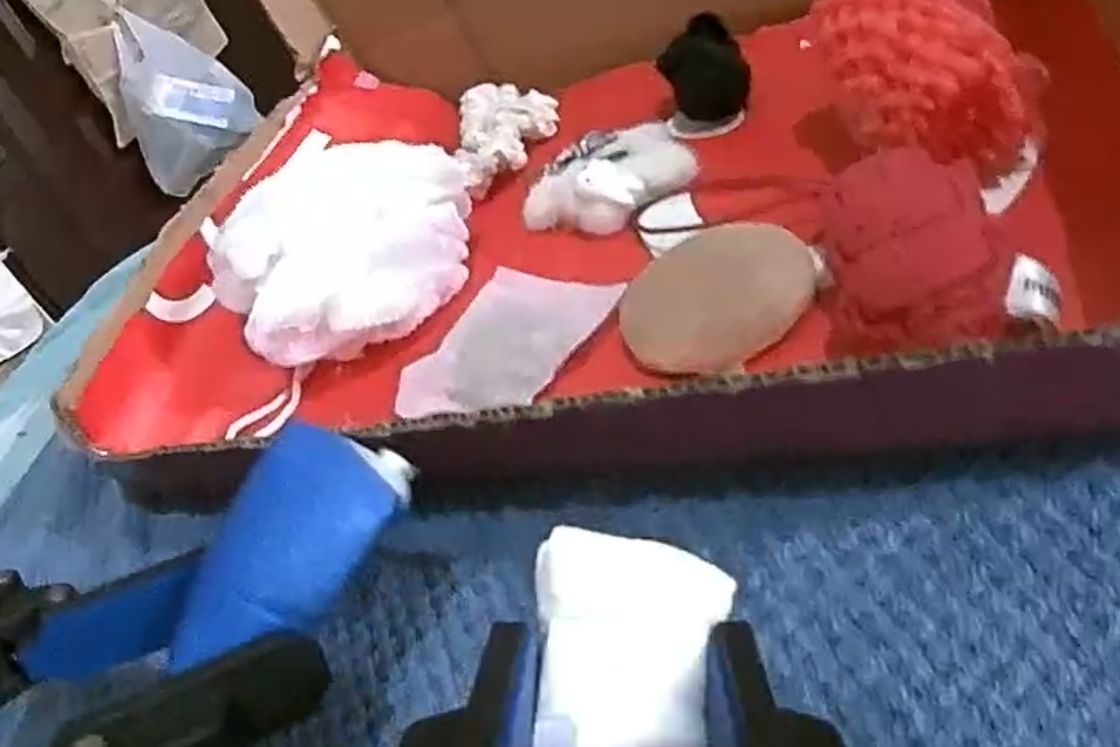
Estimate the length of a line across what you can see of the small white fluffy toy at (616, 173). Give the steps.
Real size ≈ 5.8 cm
Opposite edges: (532, 228), (672, 137)
Size in the image = √((672 - 532)² + (228 - 137)²) = 167 px
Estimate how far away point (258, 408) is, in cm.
29.6
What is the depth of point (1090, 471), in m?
0.149
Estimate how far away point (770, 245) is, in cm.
22.0
